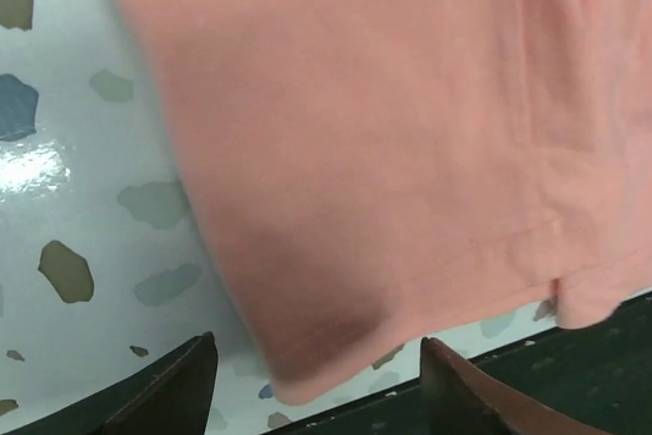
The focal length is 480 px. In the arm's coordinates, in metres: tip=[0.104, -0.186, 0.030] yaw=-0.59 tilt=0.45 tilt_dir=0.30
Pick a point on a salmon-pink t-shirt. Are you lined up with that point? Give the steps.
Salmon-pink t-shirt: at (420, 152)
Where the gripper would land: (304, 318)
Gap right in the image ≈ 0.040 m
Gap up in the image ≈ 0.053 m
Image right, in the arm's axes = (cos(yaw), sin(yaw)) = (cos(-0.59), sin(-0.59)) = (0.831, -0.556)
Image up, in the arm's axes = (-sin(yaw), cos(yaw)) = (0.556, 0.831)
Move = gap right × image right + gap up × image up = 0.040 × (0.831, -0.556) + 0.053 × (0.556, 0.831) = (0.063, 0.022) m
New position = tip + move = (0.104, -0.186) + (0.063, 0.022) = (0.167, -0.164) m
Distance to move = √(0.063² + 0.022²) = 0.067 m
Lined up (within 0.02 m)? 0.067 ≥ 0.02, so no
